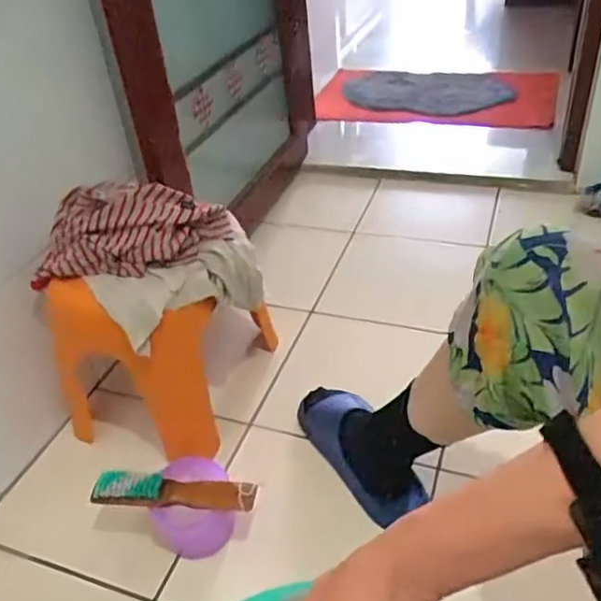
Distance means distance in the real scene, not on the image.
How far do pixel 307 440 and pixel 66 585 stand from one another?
1.266 ft

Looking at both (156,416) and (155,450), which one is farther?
(155,450)

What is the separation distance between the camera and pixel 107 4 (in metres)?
0.883

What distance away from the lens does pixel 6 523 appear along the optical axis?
2.856 feet

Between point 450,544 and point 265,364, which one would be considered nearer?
point 450,544

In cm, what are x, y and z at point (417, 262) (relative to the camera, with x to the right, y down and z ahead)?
(24.9, -8.2, 129.7)

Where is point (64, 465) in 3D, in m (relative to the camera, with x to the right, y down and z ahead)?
(-0.371, 0.259, 0.954)

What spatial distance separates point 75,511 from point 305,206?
92.5 centimetres

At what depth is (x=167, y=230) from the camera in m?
0.806

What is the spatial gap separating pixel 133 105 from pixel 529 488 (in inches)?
33.99

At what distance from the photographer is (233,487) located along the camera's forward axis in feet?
2.588

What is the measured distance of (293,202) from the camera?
60.70 inches

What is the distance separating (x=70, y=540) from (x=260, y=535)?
0.265 metres

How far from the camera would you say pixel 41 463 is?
95.9cm

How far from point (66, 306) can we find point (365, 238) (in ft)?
2.291

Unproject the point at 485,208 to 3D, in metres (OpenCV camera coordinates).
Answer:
(0.416, -0.206, 1.365)

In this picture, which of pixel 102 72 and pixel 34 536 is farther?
pixel 102 72

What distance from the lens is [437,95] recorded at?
1.691 m

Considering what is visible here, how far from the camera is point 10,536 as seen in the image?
85.1 cm

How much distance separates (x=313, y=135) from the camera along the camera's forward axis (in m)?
1.688

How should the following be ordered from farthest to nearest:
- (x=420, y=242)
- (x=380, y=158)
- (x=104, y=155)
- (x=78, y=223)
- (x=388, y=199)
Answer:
(x=380, y=158), (x=388, y=199), (x=420, y=242), (x=104, y=155), (x=78, y=223)

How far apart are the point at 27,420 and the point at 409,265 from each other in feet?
2.596

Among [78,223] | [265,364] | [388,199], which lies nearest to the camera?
[78,223]
